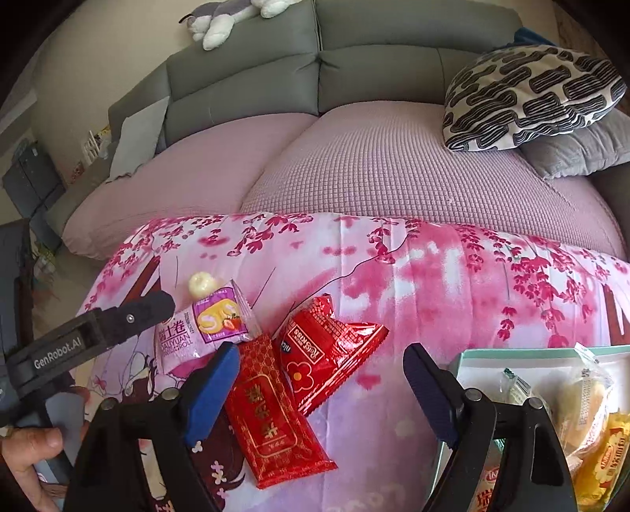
[request] Give me the direct distance from the spot at (173, 350) to the spot at (458, 305).
[1] 24.4 cm
[2] 52.8 cm
[reply] [1] 24.4 cm
[request] How far is the spot at (309, 114) from the spot at (342, 133)?
[1] 23.1 cm
[2] 103.5 cm
[3] 38.1 cm
[4] 62.8 cm
[reply] [3] 38.1 cm
[request] Which is the far one, the spot at (309, 114) or the spot at (458, 305)?
[1] the spot at (309, 114)
[2] the spot at (458, 305)
[reply] [1] the spot at (309, 114)
[request] closest to cam between the spot at (223, 251) and the spot at (442, 379)?
[1] the spot at (442, 379)
[2] the spot at (223, 251)
[reply] [1] the spot at (442, 379)
[request] What depth does the camera see the spot at (173, 350) at?
[1] 17.4 cm
[2] 8.6 cm
[3] 35.1 cm
[reply] [1] 17.4 cm
[request] Is the spot at (184, 372) nearer than 30 cm to the camera or not?
[1] No
[2] Yes
[reply] [2] Yes
